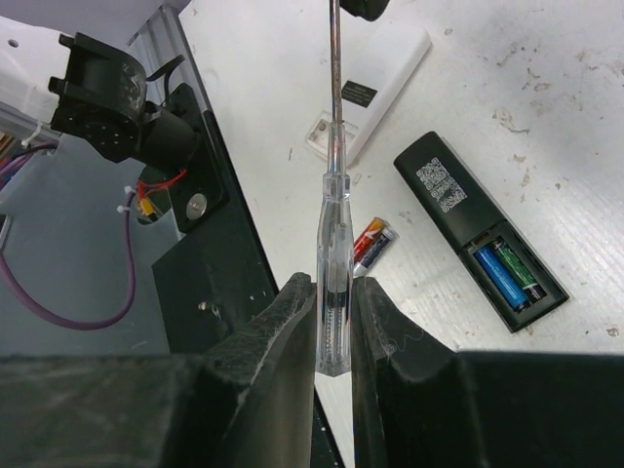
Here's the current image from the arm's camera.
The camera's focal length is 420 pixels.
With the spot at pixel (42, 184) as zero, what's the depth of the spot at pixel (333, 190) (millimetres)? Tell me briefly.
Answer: That's about -572 mm.
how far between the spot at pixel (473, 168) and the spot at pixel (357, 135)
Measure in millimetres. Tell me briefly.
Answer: Looks like 100 mm.
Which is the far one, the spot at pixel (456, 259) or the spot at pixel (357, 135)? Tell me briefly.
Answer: Probably the spot at pixel (357, 135).
